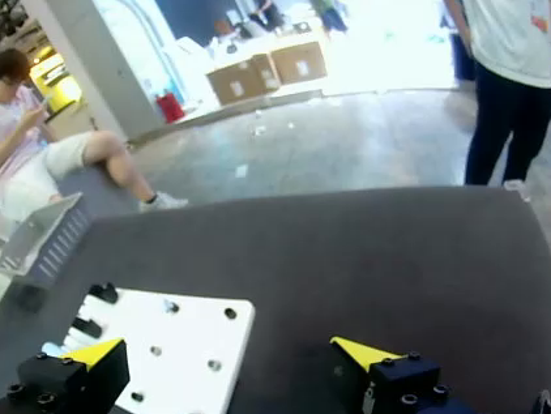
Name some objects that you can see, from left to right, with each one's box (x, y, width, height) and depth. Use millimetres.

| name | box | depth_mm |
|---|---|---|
| black plastic peg | [72, 317, 31, 21] | 334 |
| red fire extinguisher | [155, 91, 29, 32] | 3171 |
| cardboard box | [208, 54, 73, 52] | 2626 |
| cardboard box | [270, 40, 58, 44] | 2456 |

